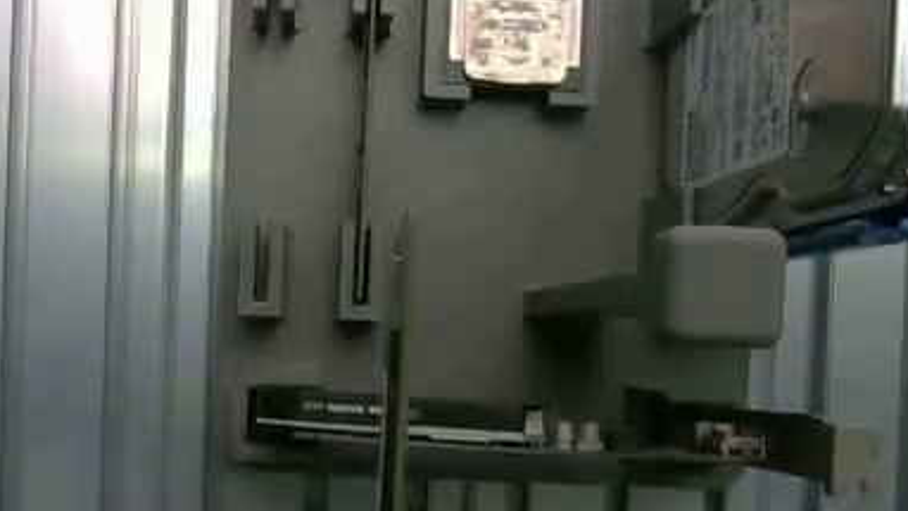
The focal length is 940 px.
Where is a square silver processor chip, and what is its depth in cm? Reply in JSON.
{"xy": [519, 20], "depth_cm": 34.6}
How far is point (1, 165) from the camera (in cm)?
35.9
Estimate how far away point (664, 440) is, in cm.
30.4
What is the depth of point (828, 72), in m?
0.249
